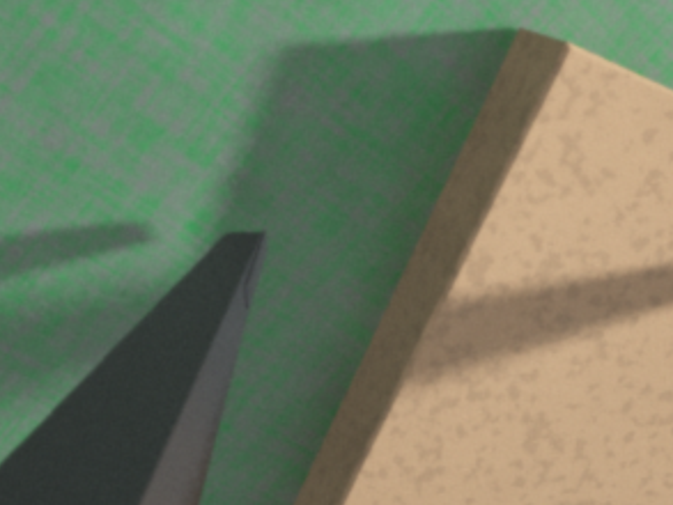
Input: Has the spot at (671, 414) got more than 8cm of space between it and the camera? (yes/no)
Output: Yes
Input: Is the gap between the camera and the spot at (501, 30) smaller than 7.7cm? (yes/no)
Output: No
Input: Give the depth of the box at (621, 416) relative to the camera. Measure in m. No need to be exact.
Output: 0.12m
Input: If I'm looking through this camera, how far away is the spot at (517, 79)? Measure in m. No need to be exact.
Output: 0.10m
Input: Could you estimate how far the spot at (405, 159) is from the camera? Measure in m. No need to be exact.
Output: 0.12m
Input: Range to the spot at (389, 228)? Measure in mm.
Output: 128mm
